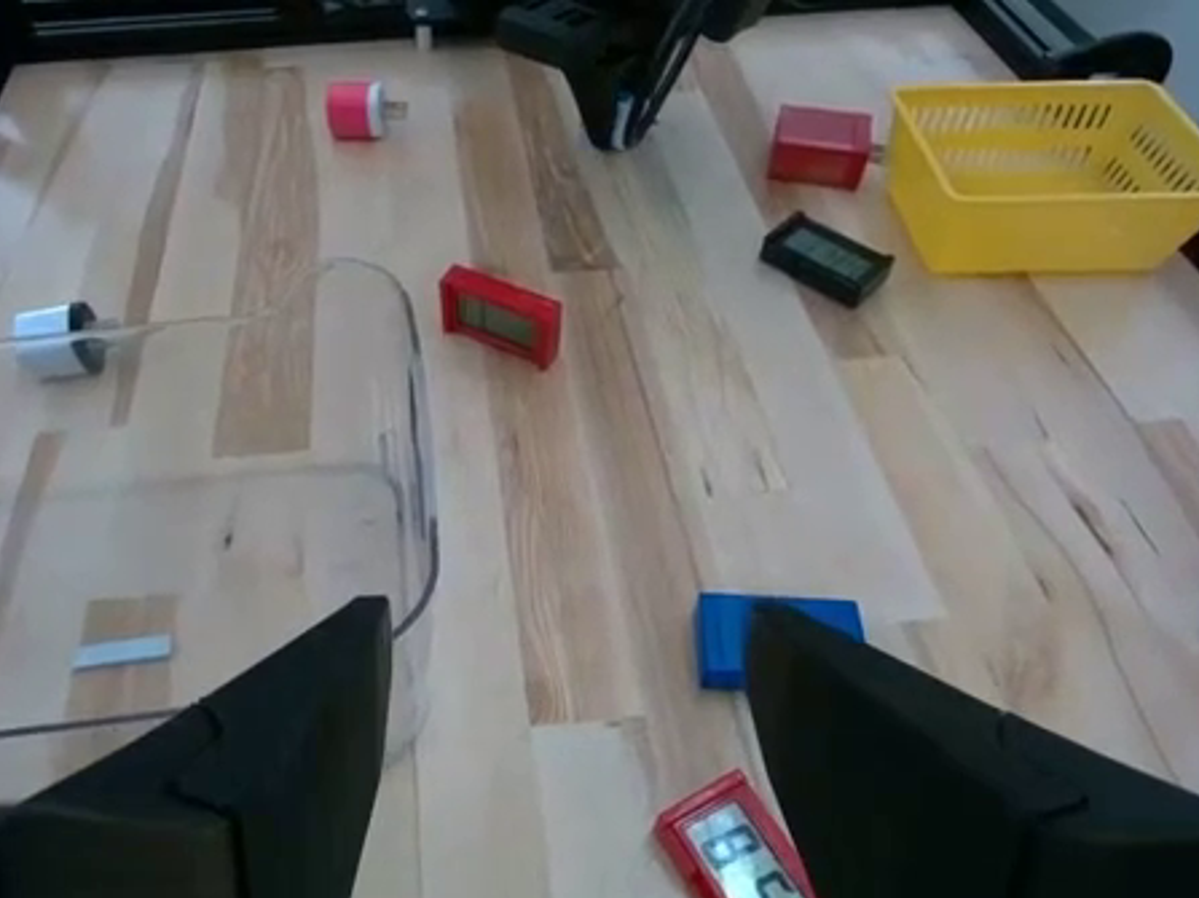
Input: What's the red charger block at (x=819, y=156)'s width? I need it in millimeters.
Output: 56
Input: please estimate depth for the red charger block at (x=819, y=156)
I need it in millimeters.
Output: 525
